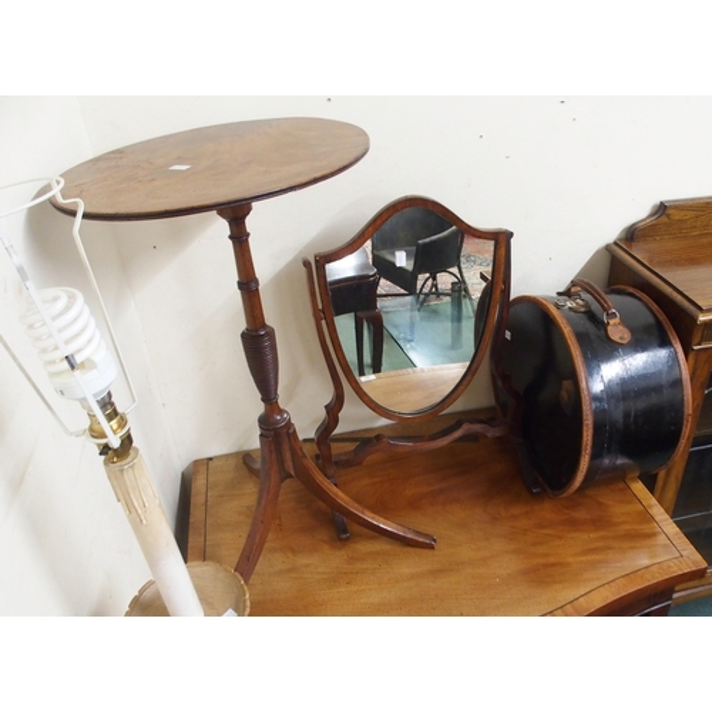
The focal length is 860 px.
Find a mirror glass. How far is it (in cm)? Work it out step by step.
Location: (407, 304)
Edges: (388, 409), (427, 201)
Size in pixels = √((427 − 388)² + (409 − 201)²) = 212 px
Actual size ≈ 36.4 cm
Distance = focal length × actual size ÷ size in pixels = 860 × 36.4 ÷ 212 = 147.7 cm
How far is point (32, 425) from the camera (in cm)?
105.3
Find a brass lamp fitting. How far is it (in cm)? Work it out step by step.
Location: (116, 429)
Edges: (103, 396), (117, 462)
Size in pixels = √((117 − 103)² + (462 − 396)²) = 67 px
Actual size ≈ 7.7 cm
Distance = focal length × actual size ÷ size in pixels = 860 × 7.7 ÷ 67 = 98.8 cm
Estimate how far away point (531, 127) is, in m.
1.488
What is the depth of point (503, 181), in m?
1.531
